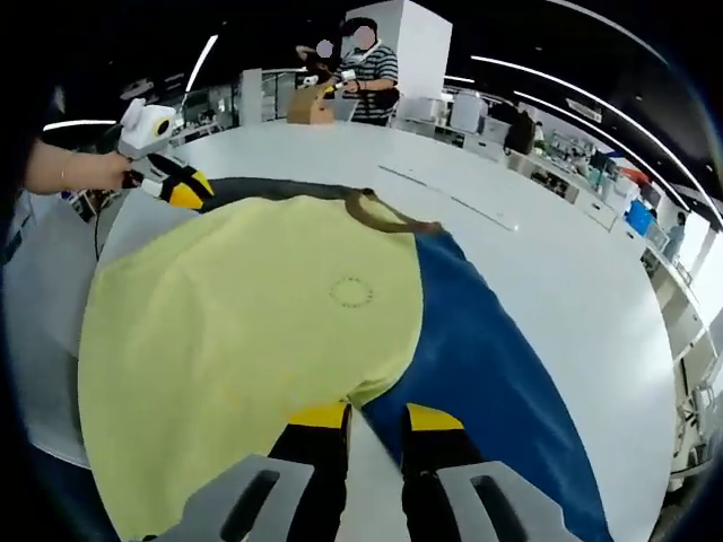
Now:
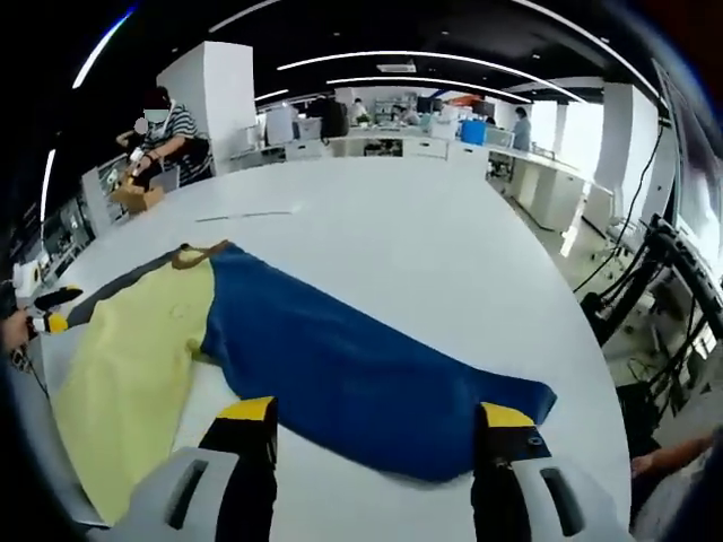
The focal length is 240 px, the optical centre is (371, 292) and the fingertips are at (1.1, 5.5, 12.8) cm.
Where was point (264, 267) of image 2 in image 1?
[495, 302]
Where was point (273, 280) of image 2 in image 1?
[502, 326]
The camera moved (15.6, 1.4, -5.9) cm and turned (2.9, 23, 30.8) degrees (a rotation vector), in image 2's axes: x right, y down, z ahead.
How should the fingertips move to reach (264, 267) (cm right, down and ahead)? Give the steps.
In image 1: (495, 302)
Lens distortion: too large to triangulate
Estimated depth ≈ 28.5 cm
Right of the camera ≈ -13.6 cm
Down from the camera ≈ -3.3 cm
Offset = (right, down, depth) − fingertips = (-13.6, -3.3, 28.5) − (1.1, 5.5, 12.8) = (-14.7, -8.8, 15.7) cm
If I closed now, would that point be between the fingertips? no
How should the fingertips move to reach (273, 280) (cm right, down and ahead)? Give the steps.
In image 1: (502, 326)
Lens distortion: too large to triangulate
Estimated depth ≈ 26.4 cm
Right of the camera ≈ -11.4 cm
Down from the camera ≈ -1.4 cm
Offset = (right, down, depth) − fingertips = (-11.4, -1.4, 26.4) − (1.1, 5.5, 12.8) = (-12.5, -6.9, 13.6) cm
If I closed now, would that point be between the fingertips? no
